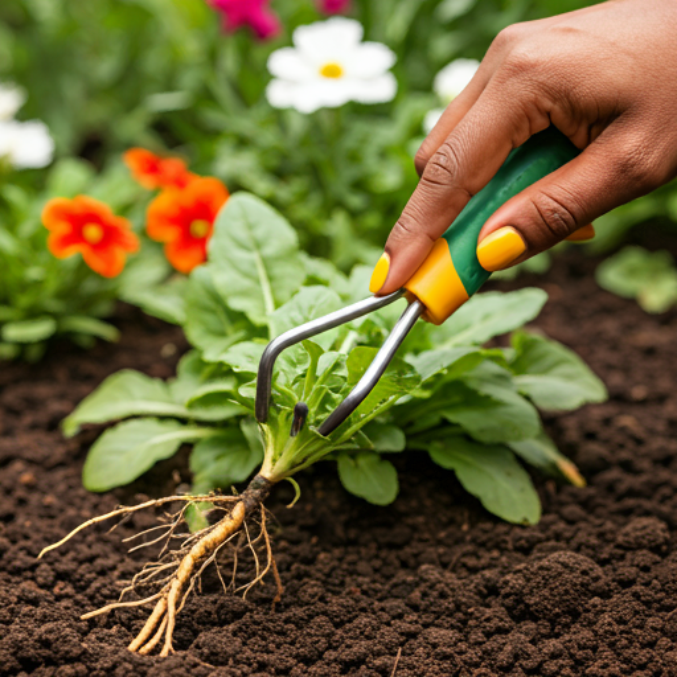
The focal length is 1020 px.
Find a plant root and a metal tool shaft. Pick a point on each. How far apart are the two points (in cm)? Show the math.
Plant root: pixel (191, 559), depth ≈ 37.4 cm
Metal tool shaft: pixel (304, 335), depth ≈ 36.6 cm
Difference in the image plane ≈ 9.3 cm
Depth difference = 37.4 − 36.6 = 0.8 cm
Straight-line distance = √(difference in the image plane² + depth difference²) = √(9.3² + 0.8²) = 9.3 cm
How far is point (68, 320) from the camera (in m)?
0.560
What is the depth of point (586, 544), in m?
0.433
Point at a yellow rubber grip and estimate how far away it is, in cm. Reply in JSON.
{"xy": [438, 284], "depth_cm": 36.9}
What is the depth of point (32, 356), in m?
0.549
